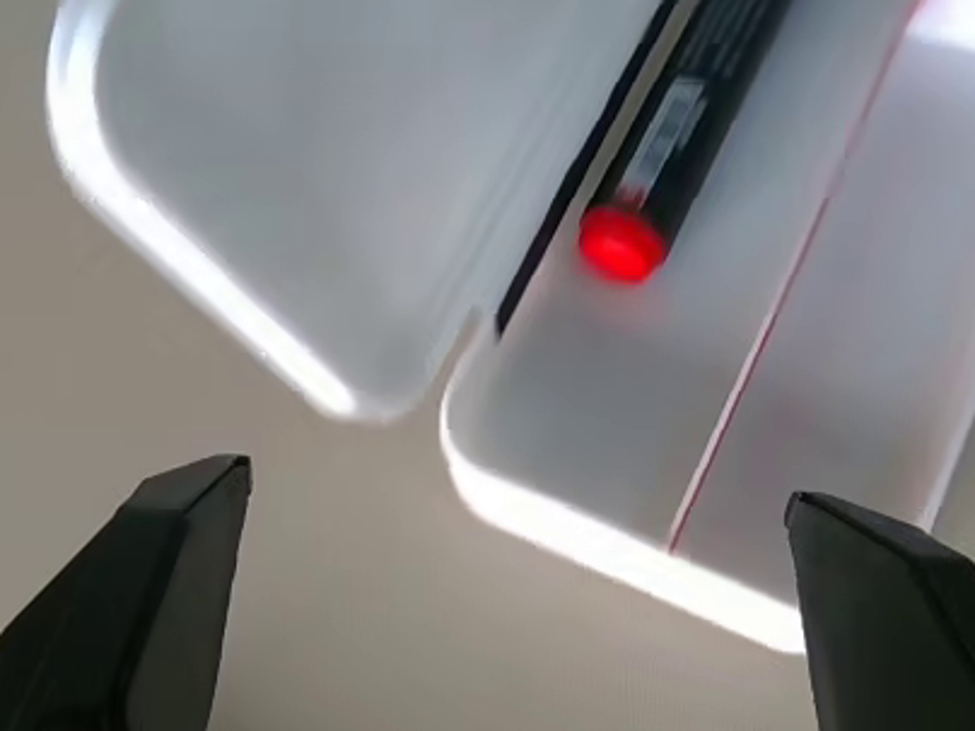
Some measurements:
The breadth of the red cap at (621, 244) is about 12 millimeters.
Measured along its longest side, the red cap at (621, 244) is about 17 millimeters.
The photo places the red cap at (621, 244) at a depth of 184 millimeters.
